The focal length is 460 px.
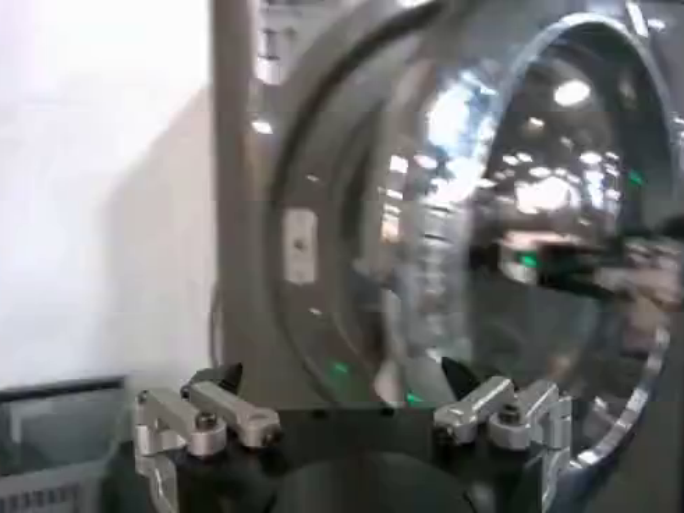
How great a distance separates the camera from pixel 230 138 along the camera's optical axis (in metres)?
0.519

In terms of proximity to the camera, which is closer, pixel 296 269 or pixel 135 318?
pixel 296 269

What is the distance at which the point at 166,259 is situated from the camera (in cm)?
112.8

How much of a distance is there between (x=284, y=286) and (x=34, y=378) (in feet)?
2.968

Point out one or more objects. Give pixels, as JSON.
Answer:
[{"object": "door", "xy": [532, 167]}]

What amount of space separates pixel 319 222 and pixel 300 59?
18.1 centimetres

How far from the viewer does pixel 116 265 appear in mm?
1094

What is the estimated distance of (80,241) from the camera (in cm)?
106.3

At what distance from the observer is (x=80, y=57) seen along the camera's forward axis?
102.1 centimetres

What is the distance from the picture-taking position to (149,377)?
3.803 ft

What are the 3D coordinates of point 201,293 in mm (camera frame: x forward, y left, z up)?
(1168, 363, -95)

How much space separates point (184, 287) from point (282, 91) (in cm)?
76.8

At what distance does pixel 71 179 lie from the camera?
1.042 metres

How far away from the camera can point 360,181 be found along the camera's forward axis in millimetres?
544

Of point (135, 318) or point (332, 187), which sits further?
point (135, 318)

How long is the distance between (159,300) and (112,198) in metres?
0.271

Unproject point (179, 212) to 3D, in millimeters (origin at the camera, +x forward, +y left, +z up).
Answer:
(1124, 404, 108)
